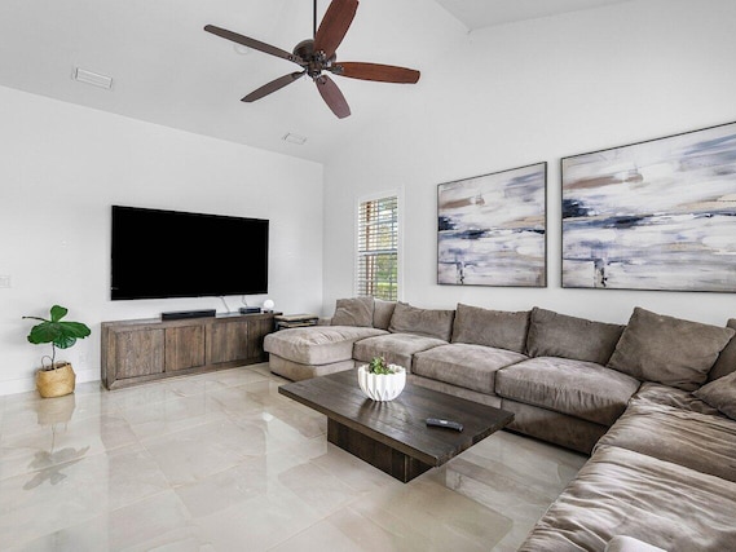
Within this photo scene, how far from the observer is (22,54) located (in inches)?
121

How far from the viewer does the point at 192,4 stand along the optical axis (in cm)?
296

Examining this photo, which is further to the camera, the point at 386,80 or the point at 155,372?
the point at 155,372

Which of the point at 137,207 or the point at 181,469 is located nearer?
the point at 181,469

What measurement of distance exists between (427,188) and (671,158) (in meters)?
2.30

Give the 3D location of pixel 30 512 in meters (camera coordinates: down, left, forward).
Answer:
(1.16, 1.66, 1.75)

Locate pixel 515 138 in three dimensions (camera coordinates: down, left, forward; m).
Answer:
(-1.38, -1.47, 3.84)

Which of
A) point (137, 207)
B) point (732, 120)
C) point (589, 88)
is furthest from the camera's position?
point (137, 207)

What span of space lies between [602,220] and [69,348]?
17.2 feet

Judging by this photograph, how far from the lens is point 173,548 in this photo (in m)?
1.56

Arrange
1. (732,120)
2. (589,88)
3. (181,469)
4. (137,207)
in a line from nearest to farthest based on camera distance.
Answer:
1. (181,469)
2. (732,120)
3. (589,88)
4. (137,207)

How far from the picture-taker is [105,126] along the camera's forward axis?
12.9 feet

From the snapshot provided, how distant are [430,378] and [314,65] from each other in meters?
2.61

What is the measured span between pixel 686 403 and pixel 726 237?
4.26 ft

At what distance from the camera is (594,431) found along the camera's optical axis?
244cm

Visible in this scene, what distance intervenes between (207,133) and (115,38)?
5.17ft

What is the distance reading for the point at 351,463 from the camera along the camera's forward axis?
2333 mm

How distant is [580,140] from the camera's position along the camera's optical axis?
11.2 ft

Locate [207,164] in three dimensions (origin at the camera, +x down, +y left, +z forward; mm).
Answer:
(-1435, 2079, 4724)

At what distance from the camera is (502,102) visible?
3922 mm

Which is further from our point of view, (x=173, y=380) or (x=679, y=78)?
(x=173, y=380)

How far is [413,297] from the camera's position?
15.6ft

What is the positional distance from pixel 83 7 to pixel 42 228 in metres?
2.08
